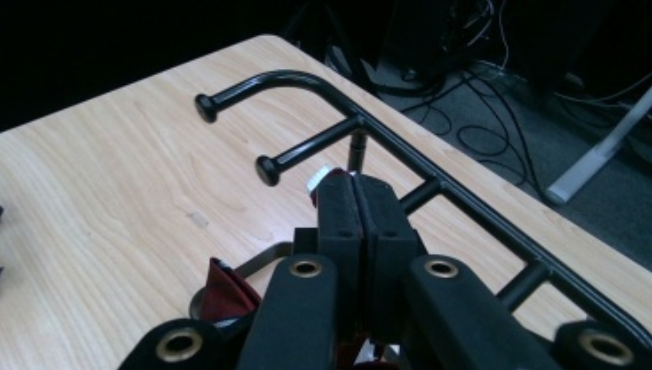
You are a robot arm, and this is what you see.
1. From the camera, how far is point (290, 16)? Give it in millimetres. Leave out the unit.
1390
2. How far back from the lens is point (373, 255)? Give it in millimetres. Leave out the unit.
81
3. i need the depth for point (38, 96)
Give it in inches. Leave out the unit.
31.1
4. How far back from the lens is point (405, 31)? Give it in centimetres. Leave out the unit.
152.4
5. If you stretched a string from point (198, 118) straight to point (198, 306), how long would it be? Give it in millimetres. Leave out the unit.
249
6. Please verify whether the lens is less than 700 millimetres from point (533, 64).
No
